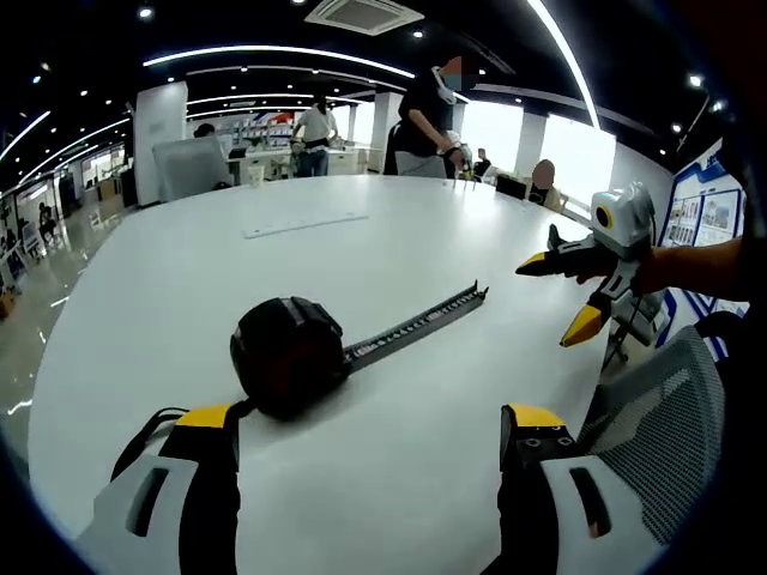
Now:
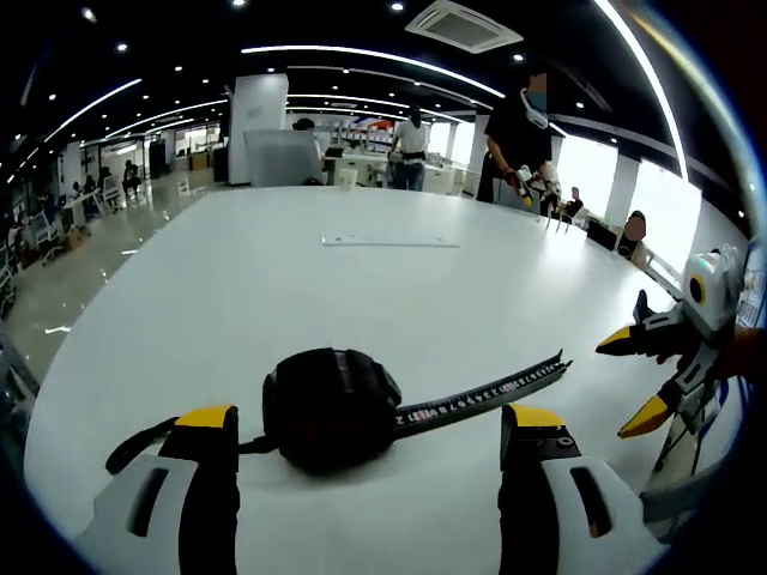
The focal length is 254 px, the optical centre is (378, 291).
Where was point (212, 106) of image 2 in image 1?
[115, 127]
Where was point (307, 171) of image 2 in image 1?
[215, 177]
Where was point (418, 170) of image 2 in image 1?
[322, 156]
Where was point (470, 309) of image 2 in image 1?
[387, 265]
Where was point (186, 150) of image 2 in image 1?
[93, 180]
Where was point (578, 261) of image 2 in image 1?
[488, 213]
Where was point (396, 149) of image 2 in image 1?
[297, 139]
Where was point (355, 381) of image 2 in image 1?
[303, 314]
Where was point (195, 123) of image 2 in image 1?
[100, 149]
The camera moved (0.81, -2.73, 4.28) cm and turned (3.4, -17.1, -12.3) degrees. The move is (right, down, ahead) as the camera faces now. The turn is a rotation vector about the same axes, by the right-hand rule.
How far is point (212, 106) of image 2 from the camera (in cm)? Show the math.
In image 1: (115, 127)
Lens distortion: too large to triangulate
Estimated depth ≈ 342.5 cm
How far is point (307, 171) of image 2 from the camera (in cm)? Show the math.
In image 1: (215, 177)
Lens distortion: too large to triangulate
Estimated depth ≈ 115.8 cm
